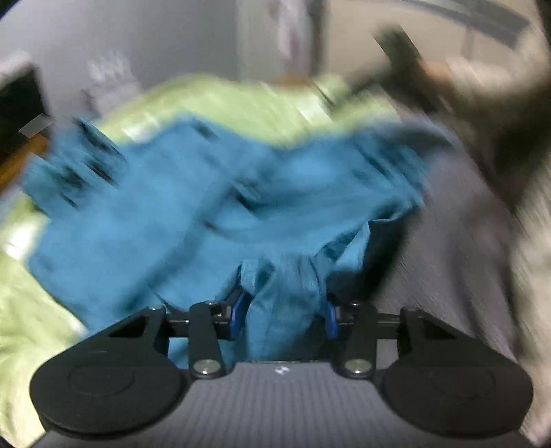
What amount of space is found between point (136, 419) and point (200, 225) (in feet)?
1.432

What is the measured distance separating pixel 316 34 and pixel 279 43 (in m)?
0.682

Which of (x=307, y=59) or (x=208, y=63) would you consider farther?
(x=208, y=63)

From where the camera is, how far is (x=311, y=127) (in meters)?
0.702

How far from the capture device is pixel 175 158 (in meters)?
0.591

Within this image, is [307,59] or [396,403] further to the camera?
[307,59]

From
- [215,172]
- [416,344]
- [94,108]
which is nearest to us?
[416,344]

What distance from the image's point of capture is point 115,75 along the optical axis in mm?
1506

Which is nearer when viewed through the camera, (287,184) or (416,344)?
(416,344)

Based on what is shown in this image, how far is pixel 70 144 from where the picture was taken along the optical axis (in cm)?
51.9

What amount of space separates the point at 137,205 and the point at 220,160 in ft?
0.717

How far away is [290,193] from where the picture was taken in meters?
0.503

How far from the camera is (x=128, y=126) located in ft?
2.268

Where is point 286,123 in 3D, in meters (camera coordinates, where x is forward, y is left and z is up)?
(0.718, -0.017, 0.313)

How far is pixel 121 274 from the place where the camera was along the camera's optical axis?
1.205 ft

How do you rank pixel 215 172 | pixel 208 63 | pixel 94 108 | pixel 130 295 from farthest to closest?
pixel 208 63, pixel 94 108, pixel 215 172, pixel 130 295

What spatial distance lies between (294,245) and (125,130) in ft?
2.259

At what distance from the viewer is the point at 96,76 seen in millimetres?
1368

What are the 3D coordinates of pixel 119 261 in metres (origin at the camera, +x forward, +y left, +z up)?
(0.384, 0.284, -0.057)

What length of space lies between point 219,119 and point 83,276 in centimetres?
60.8

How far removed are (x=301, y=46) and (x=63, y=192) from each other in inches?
84.15

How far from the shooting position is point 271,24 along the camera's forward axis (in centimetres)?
204.3

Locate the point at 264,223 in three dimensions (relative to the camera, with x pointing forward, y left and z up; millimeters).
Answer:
(455, 28, 10)
